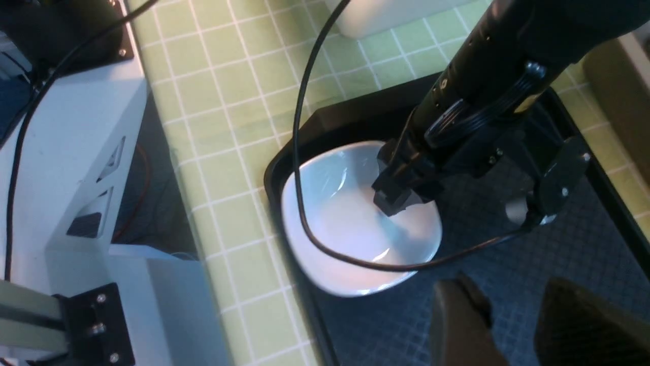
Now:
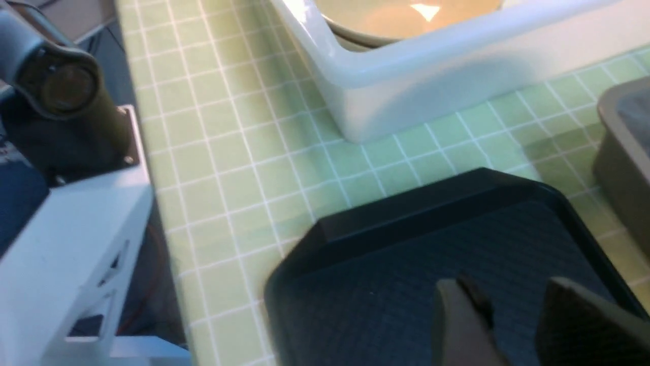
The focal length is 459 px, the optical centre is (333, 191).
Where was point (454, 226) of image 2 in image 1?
hidden
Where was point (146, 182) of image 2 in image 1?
[141, 76]
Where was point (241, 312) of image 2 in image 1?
[242, 198]
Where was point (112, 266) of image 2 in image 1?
[109, 164]
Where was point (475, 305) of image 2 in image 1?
on the gripper
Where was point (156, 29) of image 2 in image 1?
out of view
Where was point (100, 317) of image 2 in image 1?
[98, 215]
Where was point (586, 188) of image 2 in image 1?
[575, 84]
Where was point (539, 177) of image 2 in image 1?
hidden
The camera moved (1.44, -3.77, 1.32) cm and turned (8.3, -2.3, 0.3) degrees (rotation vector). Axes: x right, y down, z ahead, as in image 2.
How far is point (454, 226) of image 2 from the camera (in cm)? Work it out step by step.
In image 1: hidden, so can't triangulate
Estimated depth: about 43.2 cm
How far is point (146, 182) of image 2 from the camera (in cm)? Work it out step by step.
In image 1: (141, 76)
Lens distortion: small
Corrected for the turn = (141, 76) rotated by (-8.3, 2.3, -0.3) degrees = (166, 147)
Parallax in y = 147 - 182 = -35 px
Pixels from centre = 147 - 191 = -44 px
Depth = (focal length * move down - pixels from centre * move ahead) / parallax = (459 * (-3.77) - (-44) * 1.32) / (-35) = (-1730.43 - (-58.08)) / (-35) = -1672.35 / (-35) = 47.8 cm
